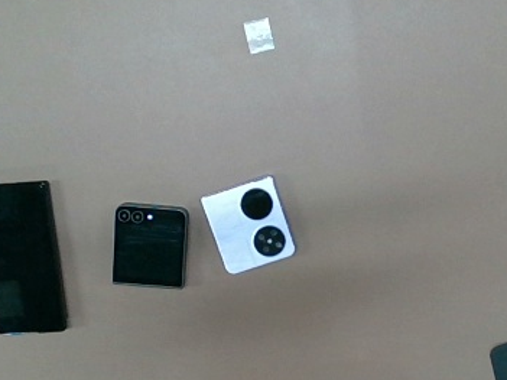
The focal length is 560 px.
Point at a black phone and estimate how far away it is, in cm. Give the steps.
Position in the image: (15, 210)
Opposite edges: (11, 184), (32, 331)
Size in pixels = sqrt((32 - 11)^2 + (331 - 184)^2) = 148 px
True size ≈ 15.3 cm
Depth = focal length * true size / size in pixels = 560 * 15.3 / 148 = 57.9 cm
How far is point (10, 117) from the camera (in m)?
0.55
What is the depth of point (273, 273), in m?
0.59
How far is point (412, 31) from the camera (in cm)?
54.0
